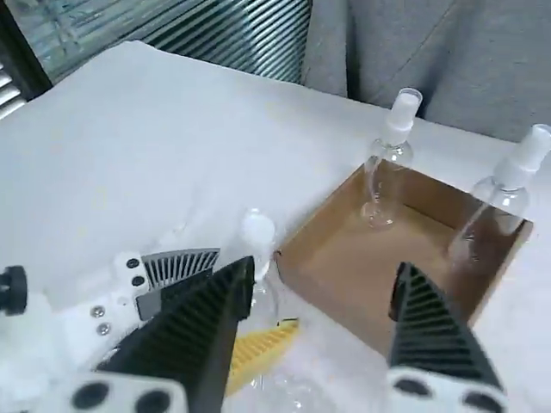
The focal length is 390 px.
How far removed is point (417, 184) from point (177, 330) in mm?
349

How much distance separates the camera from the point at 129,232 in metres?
0.426

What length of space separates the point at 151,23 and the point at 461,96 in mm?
680

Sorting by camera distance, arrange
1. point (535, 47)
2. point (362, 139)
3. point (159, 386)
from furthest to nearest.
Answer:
point (362, 139), point (535, 47), point (159, 386)

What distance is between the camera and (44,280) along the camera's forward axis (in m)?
0.400

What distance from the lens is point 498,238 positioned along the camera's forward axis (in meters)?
0.354

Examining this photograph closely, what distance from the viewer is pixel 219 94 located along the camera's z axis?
575 mm

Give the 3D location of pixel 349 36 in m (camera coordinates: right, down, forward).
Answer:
(0.092, -0.239, 0.546)

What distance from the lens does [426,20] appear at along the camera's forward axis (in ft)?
1.492

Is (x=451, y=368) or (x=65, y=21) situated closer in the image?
(x=451, y=368)

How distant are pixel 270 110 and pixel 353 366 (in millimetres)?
354

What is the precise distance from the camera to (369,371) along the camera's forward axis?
319 millimetres

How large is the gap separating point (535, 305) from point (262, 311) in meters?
0.245

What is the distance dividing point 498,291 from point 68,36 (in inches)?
31.18

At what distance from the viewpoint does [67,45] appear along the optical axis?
71.6 cm

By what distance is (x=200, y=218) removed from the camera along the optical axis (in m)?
0.430

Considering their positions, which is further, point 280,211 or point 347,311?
point 280,211

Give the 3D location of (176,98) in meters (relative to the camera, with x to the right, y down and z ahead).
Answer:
(-0.158, -0.160, 0.575)

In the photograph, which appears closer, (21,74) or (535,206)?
(535,206)

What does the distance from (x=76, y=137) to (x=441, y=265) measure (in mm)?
492

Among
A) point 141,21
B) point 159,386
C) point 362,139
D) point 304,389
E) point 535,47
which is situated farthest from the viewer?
point 141,21

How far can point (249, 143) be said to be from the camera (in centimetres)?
50.4

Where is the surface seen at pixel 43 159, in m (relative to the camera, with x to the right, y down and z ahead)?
(-0.318, -0.062, 0.516)
